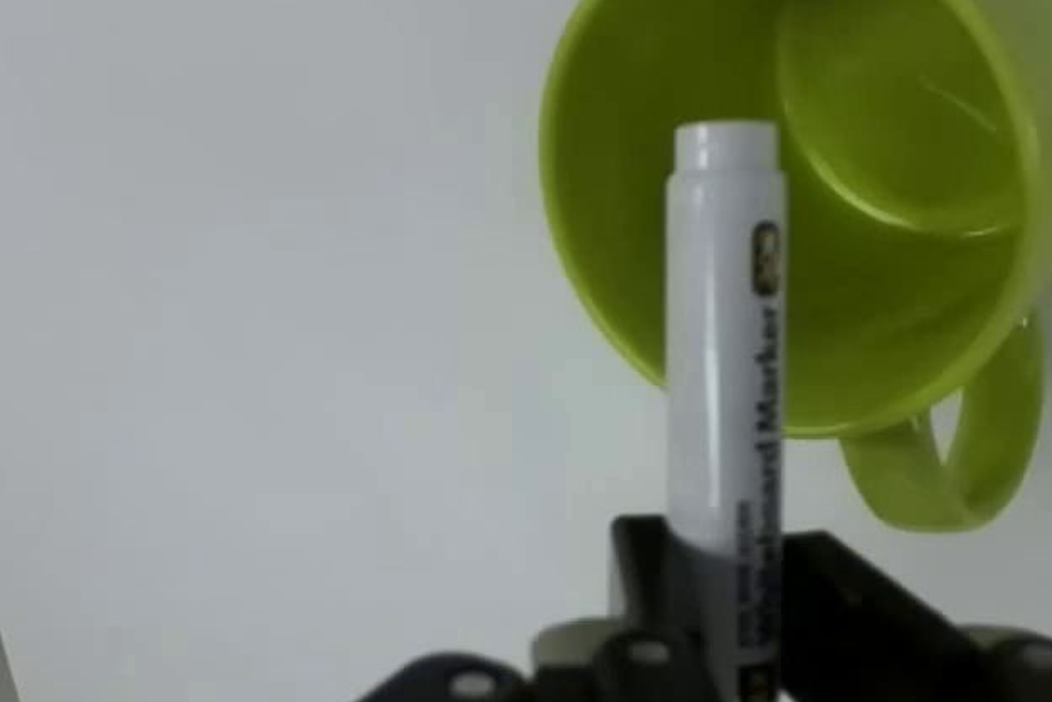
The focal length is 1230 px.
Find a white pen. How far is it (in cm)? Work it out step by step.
Pixel: (724, 315)
Opposite edges: (669, 439), (781, 439)
Size in pixels = 781 - 669 = 112 px
Physical size ≈ 1.5 cm
Depth = focal length · physical size / size in pixels = 1230 · 1.5 / 112 = 16.5 cm
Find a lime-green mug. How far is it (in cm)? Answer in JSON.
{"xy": [919, 93], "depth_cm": 25.4}
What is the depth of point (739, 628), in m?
0.16
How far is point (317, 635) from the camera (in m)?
0.51
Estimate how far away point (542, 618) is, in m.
0.42
